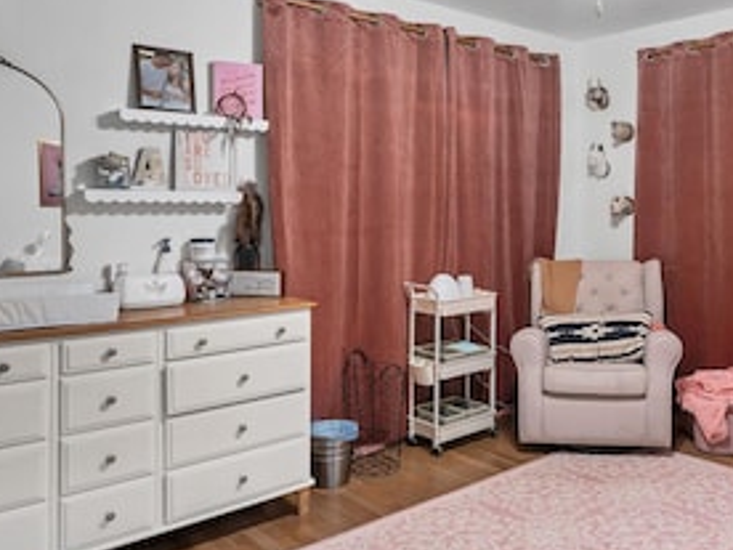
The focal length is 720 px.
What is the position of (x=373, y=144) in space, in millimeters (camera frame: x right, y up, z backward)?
(57, 655, -3631)

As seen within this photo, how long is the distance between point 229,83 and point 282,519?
1817 millimetres

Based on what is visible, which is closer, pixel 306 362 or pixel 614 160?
pixel 306 362

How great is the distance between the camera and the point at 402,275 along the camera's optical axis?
3.76m

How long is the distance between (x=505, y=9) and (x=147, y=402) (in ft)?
8.56

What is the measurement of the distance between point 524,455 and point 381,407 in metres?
0.75

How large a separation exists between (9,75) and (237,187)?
0.91 metres

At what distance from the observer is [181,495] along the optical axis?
2815 mm

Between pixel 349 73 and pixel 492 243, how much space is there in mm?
1267

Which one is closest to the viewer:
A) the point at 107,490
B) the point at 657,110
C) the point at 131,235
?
the point at 107,490

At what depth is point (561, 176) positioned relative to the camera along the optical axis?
4.37 meters

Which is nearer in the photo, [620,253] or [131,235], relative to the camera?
[131,235]

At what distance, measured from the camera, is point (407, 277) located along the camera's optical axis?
12.4 feet

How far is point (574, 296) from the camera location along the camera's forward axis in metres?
3.90

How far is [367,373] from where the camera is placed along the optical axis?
369 centimetres

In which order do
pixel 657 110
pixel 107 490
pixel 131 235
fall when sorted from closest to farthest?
1. pixel 107 490
2. pixel 131 235
3. pixel 657 110

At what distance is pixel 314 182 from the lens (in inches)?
136

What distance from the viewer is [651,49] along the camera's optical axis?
12.7 ft

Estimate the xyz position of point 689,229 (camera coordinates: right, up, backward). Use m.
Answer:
(1.82, 0.24, -3.77)

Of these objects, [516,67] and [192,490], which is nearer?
[192,490]

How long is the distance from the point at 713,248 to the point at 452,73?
68.3 inches

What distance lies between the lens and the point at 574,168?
4.45 metres

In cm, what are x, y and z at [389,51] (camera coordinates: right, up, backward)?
(13, 113, -360)
